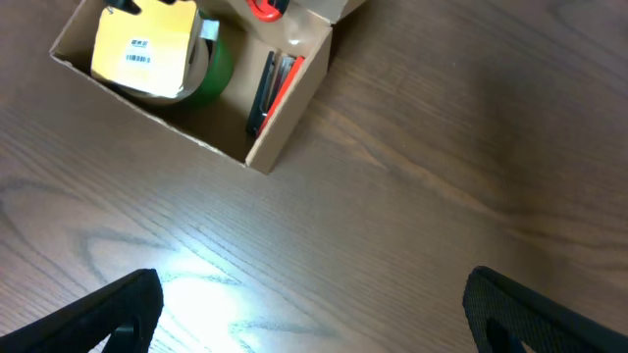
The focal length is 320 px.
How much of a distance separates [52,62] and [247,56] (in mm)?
225

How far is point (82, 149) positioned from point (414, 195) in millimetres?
370

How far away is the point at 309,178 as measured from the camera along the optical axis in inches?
13.68

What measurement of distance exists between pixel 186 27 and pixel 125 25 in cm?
5.0

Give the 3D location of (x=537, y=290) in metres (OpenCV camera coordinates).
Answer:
(0.240, 0.123, 0.334)

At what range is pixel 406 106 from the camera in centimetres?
35.4

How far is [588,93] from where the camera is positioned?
35.3 centimetres

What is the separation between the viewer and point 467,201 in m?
0.344

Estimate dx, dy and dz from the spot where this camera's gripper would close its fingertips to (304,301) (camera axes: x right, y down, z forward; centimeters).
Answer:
(-0.7, 9.9, 24.2)

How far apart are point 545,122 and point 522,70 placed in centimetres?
6.4

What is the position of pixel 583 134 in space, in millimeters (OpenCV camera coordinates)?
(301, -45, 348)

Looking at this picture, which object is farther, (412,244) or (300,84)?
(412,244)

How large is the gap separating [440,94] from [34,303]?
1.629 ft

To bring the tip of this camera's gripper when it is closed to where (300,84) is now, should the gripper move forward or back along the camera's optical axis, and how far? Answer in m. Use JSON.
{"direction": "forward", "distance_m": 0.168}

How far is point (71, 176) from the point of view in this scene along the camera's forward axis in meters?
0.350

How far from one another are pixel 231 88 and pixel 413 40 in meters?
0.214

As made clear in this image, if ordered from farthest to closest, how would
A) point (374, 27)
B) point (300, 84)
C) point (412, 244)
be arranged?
point (374, 27), point (412, 244), point (300, 84)

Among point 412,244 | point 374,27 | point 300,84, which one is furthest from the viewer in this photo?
point 374,27

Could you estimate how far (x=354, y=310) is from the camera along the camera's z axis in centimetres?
33.5

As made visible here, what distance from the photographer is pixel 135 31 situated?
0.831 ft

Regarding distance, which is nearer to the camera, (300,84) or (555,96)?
(300,84)

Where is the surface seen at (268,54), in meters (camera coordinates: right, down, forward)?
(-0.047, -0.133, 0.349)

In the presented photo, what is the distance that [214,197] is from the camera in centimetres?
34.7

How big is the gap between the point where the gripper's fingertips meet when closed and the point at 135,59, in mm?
244

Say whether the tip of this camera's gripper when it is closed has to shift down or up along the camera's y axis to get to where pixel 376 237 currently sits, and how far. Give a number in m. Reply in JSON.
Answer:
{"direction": "down", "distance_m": 0.032}

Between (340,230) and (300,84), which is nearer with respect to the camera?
(300,84)

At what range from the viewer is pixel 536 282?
0.335 meters
